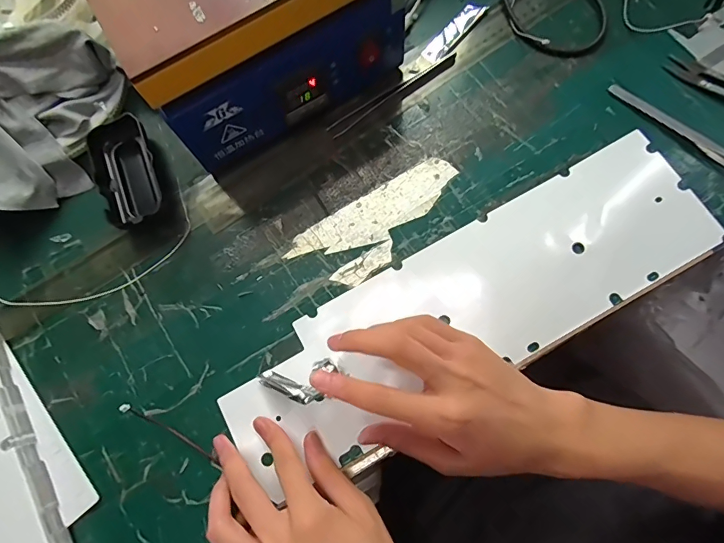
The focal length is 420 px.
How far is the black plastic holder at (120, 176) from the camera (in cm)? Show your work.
Edges: (110, 122), (139, 222)
True span parallel to the image plane ≈ 9.7 cm
Span in the image = √((139 − 110)² + (222 − 122)²) = 104 px
Distance from the camera = focal length × true span ÷ span in the image = 420 × 9.7 ÷ 104 = 39.2 cm
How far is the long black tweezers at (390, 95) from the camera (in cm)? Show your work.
Edges: (330, 131), (456, 52)
True span parallel to the image plane ≈ 14.3 cm
Span in the image = √((456 − 330)² + (131 − 52)²) = 149 px
Distance from the camera = focal length × true span ÷ span in the image = 420 × 14.3 ÷ 149 = 40.3 cm
